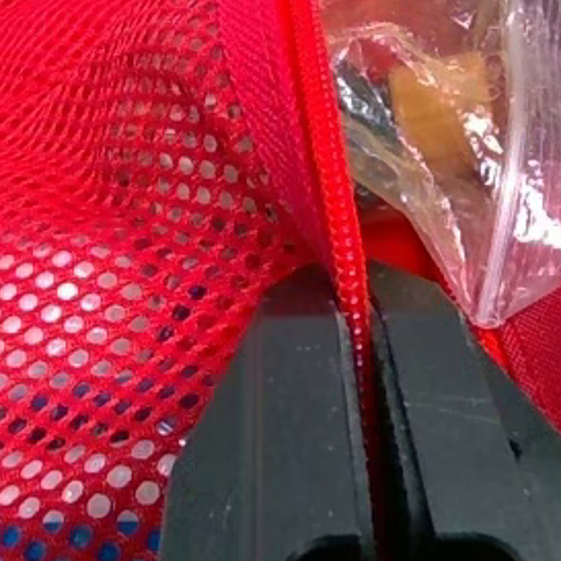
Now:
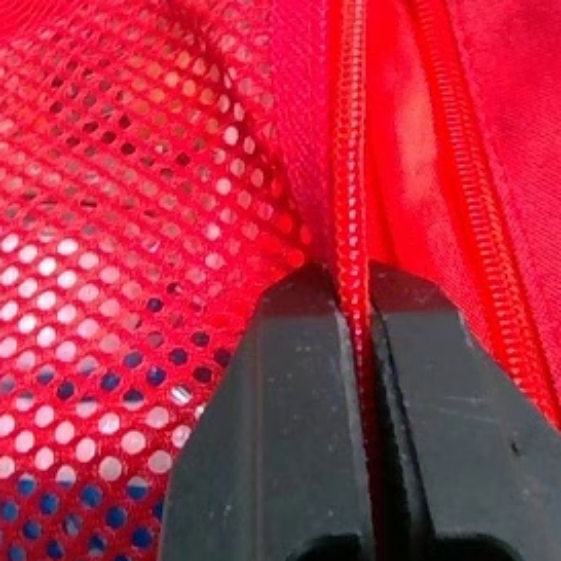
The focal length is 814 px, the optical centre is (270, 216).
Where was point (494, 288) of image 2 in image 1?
hidden
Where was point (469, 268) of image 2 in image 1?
hidden
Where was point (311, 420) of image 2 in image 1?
on the gripper
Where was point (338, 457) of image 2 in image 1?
on the gripper
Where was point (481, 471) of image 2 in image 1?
on the gripper
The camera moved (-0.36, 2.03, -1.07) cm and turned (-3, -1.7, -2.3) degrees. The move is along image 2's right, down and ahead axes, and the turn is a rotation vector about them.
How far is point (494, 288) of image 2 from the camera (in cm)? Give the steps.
Same point in image 1: hidden, so can't triangulate
Depth by eye ≈ 10.5 cm
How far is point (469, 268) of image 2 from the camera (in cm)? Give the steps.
Same point in image 1: hidden, so can't triangulate
Depth by eye ≈ 10.6 cm
